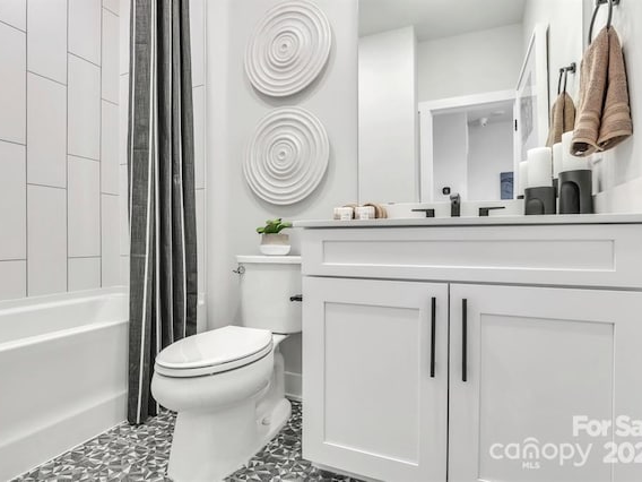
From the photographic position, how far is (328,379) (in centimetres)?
119

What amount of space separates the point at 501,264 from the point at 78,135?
2.28m

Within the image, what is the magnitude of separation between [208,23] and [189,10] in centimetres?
17

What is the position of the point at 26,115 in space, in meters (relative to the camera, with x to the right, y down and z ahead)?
(-1.47, -0.62, 1.88)

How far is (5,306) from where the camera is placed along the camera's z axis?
1751 millimetres

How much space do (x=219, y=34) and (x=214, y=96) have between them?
0.35 meters

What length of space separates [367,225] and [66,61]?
6.64 ft

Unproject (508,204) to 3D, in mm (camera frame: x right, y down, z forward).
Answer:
(758, -149, 1494)

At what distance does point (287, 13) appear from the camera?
1.94m

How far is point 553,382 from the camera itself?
3.04ft

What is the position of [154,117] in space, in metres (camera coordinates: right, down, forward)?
(-0.75, -0.56, 1.69)

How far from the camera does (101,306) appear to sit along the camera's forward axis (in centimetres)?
215

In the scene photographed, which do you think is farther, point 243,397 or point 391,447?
point 243,397

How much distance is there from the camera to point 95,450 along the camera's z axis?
1449 millimetres

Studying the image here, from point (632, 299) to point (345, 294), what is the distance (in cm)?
72

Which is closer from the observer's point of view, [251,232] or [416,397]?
[416,397]

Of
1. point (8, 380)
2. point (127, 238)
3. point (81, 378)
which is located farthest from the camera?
point (127, 238)

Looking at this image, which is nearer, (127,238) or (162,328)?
(162,328)

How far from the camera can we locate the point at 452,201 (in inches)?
58.8

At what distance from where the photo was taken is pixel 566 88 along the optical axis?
1362mm

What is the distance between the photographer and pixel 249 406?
142cm

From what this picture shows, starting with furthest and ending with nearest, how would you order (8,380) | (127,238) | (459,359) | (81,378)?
(127,238) > (81,378) > (8,380) > (459,359)

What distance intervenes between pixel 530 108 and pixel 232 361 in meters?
1.48
